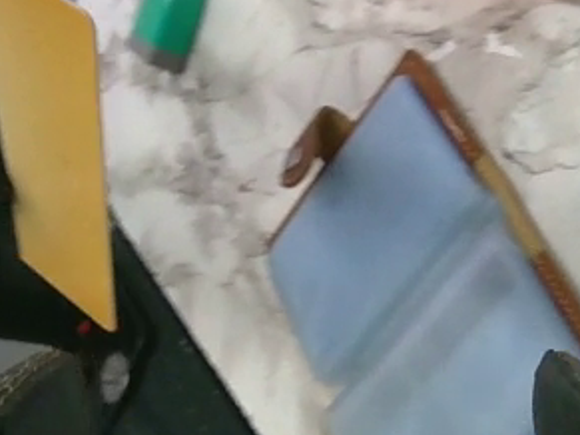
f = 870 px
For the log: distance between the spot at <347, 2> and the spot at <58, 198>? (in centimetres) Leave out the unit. 20.1
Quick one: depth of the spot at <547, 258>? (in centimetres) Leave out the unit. 23.7
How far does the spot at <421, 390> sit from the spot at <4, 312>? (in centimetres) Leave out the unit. 29.5
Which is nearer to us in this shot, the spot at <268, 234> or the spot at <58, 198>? spot at <58, 198>
